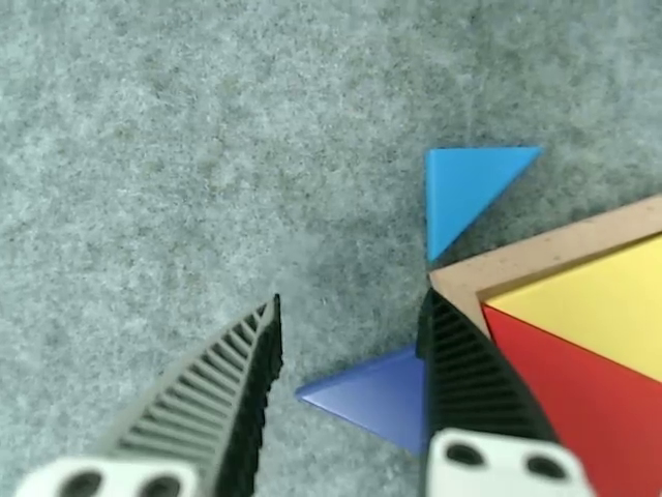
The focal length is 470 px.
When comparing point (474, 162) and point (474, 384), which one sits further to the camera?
point (474, 162)

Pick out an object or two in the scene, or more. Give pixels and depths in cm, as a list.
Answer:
- light blue triangle (465, 186): 14.3 cm
- dark blue triangle (378, 393): 14.5 cm

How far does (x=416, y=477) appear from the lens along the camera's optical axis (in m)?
0.152

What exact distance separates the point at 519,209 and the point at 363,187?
0.170 ft

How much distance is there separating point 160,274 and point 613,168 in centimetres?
15.6

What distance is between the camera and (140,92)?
16.7 centimetres

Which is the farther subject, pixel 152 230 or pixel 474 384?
pixel 152 230

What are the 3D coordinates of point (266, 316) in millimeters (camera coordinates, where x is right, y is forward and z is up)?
(-16, 118, -16)

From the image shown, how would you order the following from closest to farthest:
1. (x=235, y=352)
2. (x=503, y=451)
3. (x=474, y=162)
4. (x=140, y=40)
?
(x=503, y=451) < (x=235, y=352) < (x=474, y=162) < (x=140, y=40)

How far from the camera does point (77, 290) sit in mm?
164

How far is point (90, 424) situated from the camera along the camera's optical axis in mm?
163

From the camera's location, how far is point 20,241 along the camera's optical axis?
0.167 metres

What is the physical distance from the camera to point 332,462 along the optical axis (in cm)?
15.5

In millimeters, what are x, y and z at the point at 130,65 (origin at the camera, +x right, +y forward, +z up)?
(-72, 169, 67)

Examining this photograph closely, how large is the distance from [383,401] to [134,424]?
0.261 feet

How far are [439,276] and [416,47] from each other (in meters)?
0.078

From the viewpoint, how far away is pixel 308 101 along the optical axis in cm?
16.2

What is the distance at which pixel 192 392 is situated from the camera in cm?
9.3
